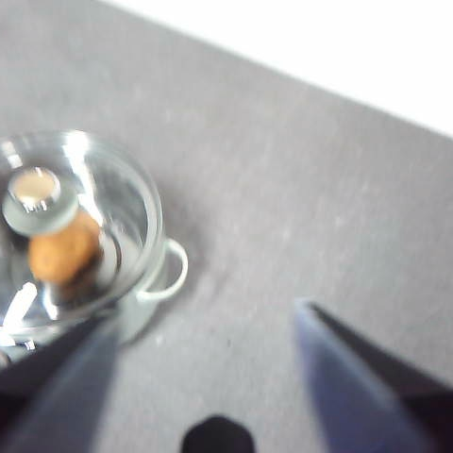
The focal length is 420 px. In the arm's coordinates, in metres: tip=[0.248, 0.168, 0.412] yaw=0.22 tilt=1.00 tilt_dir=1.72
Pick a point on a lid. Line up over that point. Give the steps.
Lid: at (43, 231)
Going straight down, the gripper lands: below the image
Error right in the image: about -0.132 m
Error up in the image: about 0.175 m
Image right, in the arm's axes = (cos(yaw), sin(yaw)) = (cos(0.22), sin(0.22)) = (0.976, 0.218)
Image up, in the arm's axes = (-sin(yaw), cos(yaw)) = (-0.218, 0.976)
Move = error right * image right + error up * image up = -0.132 * (0.976, 0.218) + 0.175 * (-0.218, 0.976) = (-0.167, 0.142) m
Goal = tip + move = (0.248, 0.168) + (-0.167, 0.142) = (0.081, 0.310) m
Distance to move = sqrt((-0.167)^2 + 0.142^2) = 0.219 m
Already lined up (within 0.02 m)? 0.219 >= 0.02, so no
